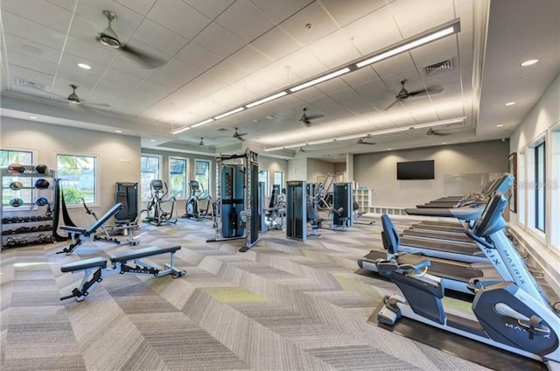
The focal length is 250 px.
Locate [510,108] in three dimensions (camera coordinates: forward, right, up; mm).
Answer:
(4906, 4607, 1547)

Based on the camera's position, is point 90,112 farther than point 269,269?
Yes

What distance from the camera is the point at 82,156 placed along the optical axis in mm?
7086

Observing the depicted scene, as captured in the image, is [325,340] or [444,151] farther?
[444,151]

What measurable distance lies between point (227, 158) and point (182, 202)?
6.57m

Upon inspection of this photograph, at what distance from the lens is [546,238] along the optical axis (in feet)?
13.7

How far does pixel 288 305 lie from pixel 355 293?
92 cm

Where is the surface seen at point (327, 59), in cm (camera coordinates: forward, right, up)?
(402, 78, 207)

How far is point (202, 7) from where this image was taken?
9.39 ft

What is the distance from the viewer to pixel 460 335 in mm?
2189

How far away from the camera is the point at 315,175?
14703mm

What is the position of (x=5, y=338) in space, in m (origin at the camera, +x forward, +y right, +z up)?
(2.21, -2.47, -1.38)

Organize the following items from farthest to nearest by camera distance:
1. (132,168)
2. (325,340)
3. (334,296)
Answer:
(132,168) → (334,296) → (325,340)

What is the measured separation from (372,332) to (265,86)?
460 centimetres

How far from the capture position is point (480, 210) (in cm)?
230

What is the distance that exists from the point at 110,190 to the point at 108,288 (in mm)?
5280

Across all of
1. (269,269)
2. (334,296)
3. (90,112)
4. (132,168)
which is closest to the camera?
(334,296)

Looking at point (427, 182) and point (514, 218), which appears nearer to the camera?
point (514, 218)

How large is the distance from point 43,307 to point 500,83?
671 centimetres

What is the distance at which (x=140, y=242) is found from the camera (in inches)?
234

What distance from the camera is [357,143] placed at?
1023 centimetres

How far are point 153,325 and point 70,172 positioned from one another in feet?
21.9

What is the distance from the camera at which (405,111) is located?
6.84m
